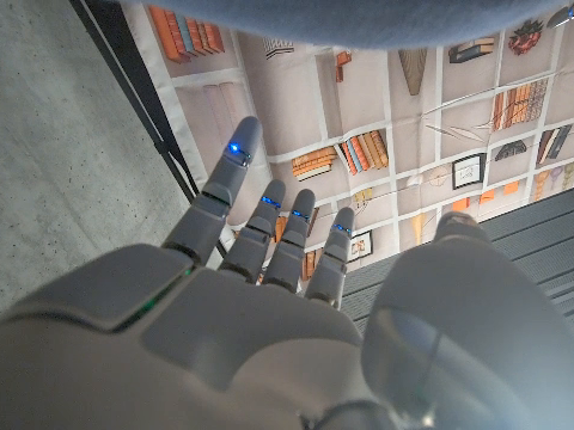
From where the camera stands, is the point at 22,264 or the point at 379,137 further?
the point at 379,137

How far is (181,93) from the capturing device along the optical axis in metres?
0.643

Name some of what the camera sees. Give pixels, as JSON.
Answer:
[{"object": "hoodie", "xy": [356, 12]}]

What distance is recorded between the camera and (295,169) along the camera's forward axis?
2.358 feet

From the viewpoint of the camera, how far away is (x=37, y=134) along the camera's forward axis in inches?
22.34

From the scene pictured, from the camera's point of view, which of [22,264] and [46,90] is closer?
[22,264]

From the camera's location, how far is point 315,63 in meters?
0.621

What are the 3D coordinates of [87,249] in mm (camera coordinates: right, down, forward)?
(-407, 66, 600)

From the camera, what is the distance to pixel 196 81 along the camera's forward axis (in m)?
0.636

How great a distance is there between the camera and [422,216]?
2.788 ft

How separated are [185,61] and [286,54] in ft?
0.722

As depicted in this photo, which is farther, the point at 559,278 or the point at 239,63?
the point at 559,278

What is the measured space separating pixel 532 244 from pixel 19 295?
2281 mm

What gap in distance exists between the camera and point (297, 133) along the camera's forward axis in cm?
68.2

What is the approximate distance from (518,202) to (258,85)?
95.8 cm

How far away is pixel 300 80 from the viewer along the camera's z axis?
24.88 inches

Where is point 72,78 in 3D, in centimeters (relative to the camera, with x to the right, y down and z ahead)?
(-52.0, -31.0, 72.4)

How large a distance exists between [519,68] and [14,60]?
116.4 cm
